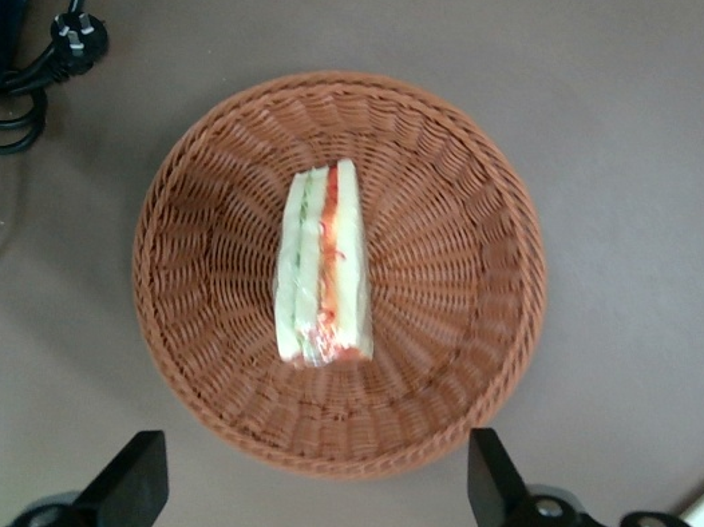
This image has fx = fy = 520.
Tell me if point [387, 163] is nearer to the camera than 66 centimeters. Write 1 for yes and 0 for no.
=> 1
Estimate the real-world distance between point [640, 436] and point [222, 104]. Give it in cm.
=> 41.1 centimeters
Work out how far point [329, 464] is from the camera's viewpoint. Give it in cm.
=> 39.5 centimeters
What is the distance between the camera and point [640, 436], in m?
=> 0.409 meters
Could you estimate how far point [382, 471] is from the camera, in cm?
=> 38.7 centimeters
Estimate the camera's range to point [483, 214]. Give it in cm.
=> 37.4 centimeters
